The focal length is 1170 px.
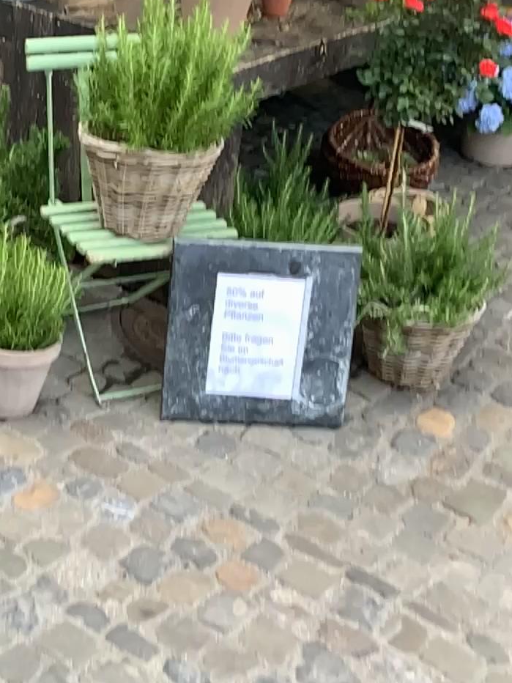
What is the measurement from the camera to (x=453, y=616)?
7.75 ft

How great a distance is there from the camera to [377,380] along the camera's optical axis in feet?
10.2

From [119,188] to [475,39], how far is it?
1029 mm

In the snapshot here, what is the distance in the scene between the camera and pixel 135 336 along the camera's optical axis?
306 cm

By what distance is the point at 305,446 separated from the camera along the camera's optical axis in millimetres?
2833

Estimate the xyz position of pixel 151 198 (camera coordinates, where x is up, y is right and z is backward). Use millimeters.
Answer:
(336, -246, -2754)

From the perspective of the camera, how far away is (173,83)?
104 inches

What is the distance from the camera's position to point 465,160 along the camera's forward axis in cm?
443

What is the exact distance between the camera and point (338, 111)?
421cm

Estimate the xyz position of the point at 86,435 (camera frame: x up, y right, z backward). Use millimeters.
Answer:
(-217, -393, -2719)

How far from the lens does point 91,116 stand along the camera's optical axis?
8.81 feet

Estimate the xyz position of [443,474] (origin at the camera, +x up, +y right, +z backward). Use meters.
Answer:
(-0.30, 0.43, -2.80)

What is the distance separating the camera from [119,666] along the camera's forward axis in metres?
2.08
